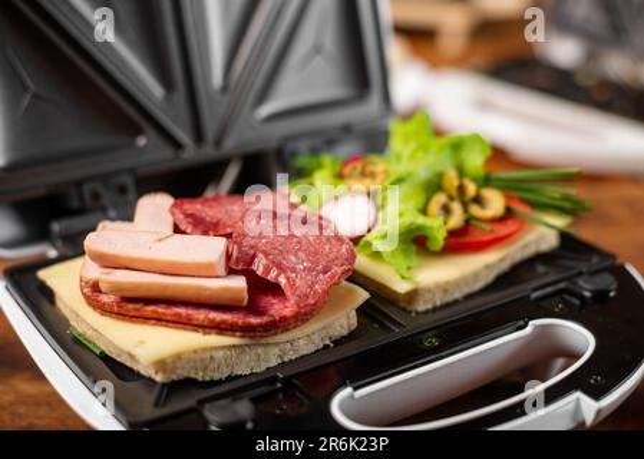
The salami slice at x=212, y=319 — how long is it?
Approx. 9.0 centimeters.
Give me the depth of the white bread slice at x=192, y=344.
Approx. 53.0 centimeters.
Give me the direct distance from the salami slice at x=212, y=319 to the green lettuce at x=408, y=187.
Approx. 14.4 centimeters.
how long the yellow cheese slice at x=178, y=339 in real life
Approx. 12.0 centimeters.
